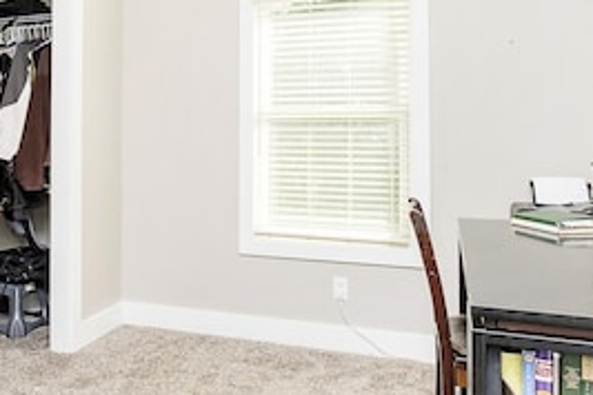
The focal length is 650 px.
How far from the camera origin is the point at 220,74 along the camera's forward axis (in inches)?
147

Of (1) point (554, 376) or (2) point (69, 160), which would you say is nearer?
(1) point (554, 376)

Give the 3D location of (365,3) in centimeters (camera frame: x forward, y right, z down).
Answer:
(358, 37, -109)

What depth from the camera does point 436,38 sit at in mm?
3473

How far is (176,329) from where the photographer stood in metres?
3.95

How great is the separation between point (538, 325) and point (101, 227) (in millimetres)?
2834

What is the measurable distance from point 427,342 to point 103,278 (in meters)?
1.81

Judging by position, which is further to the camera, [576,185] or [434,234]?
[434,234]

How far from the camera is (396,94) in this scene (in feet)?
11.8

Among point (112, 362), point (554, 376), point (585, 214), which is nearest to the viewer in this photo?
point (554, 376)

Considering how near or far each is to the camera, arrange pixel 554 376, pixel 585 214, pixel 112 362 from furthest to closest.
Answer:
pixel 112 362, pixel 585 214, pixel 554 376

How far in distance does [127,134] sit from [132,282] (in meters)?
0.92

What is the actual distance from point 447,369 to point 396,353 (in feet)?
5.52

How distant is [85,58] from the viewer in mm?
3439

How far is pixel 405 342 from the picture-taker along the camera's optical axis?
3.68 metres

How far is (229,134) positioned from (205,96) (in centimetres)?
27

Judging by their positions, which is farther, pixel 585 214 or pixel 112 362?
pixel 112 362

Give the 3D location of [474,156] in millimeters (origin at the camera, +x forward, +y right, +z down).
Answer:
(3509, 876, -232)

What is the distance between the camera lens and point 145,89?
3854mm

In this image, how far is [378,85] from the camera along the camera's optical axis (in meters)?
3.62

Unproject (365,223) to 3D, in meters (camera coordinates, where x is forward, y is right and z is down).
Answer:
(3.73, 0.35, 0.12)

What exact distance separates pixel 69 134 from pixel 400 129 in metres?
1.80

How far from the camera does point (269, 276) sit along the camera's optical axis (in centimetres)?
382
